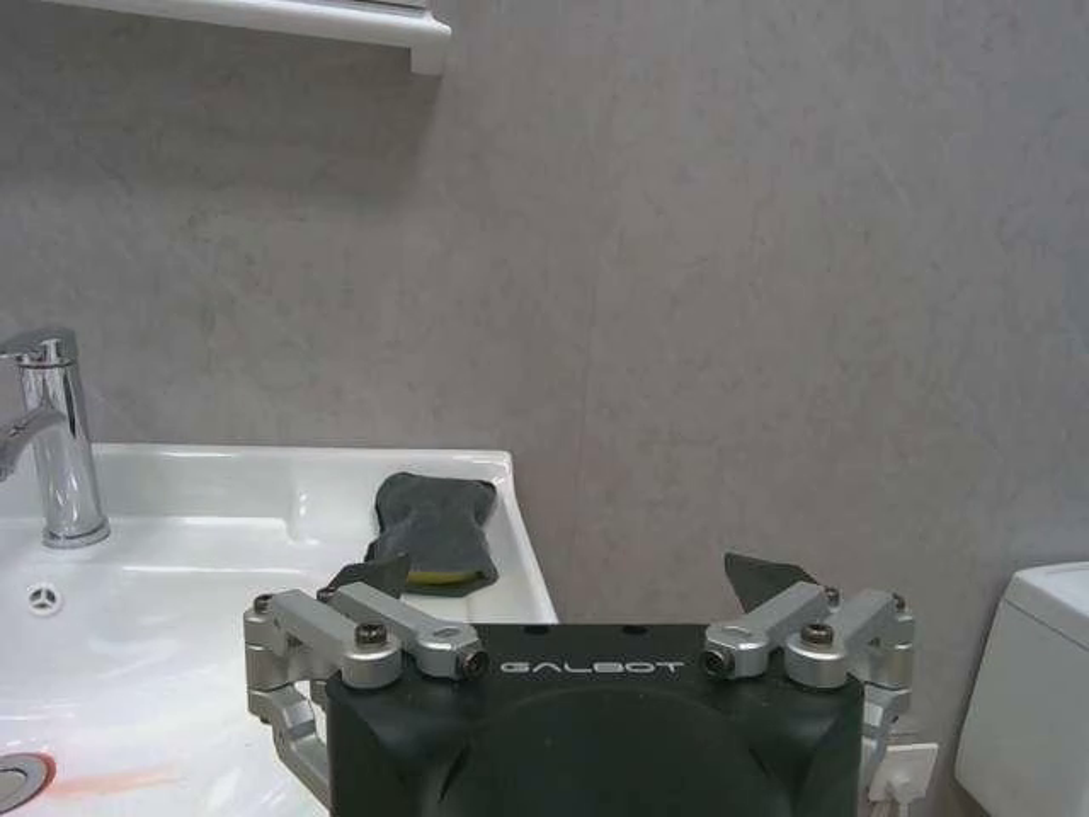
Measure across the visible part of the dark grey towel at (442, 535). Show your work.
Physical span ≈ 9.5 cm
Opposite edges: (379, 530), (486, 540)
Span in pixels = √((486 - 379)² + (540 - 530)²) = 107 px
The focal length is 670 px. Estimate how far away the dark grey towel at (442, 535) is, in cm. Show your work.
Distance = focal length · physical span / span in pixels = 670 · 9.5 / 107 = 59.5 cm
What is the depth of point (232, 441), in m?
0.653
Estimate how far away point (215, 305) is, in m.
0.613
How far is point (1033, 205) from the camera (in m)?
0.701
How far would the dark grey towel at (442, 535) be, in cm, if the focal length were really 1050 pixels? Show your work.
Distance = focal length · physical span / span in pixels = 1050 · 9.5 / 107 = 93.2 cm
